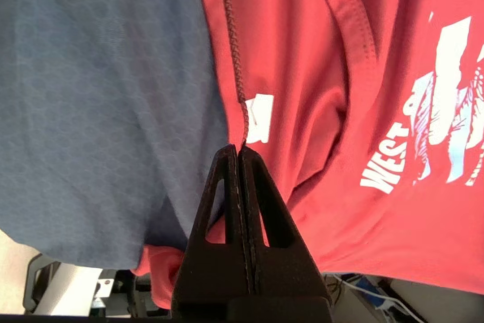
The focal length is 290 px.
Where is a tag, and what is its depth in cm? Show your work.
Pixel: (259, 104)
Edge pixels: (259, 93), (259, 140)
Size in the image = 140 − 93 = 47 px
Real size ≈ 2.6 cm
Distance = focal length × real size ÷ size in the image = 290 × 2.6 ÷ 47 = 16.0 cm
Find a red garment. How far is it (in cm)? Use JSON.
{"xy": [374, 68], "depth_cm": 14.9}
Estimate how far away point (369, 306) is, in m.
1.519
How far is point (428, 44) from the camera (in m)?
0.175
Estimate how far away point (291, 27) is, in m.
0.139
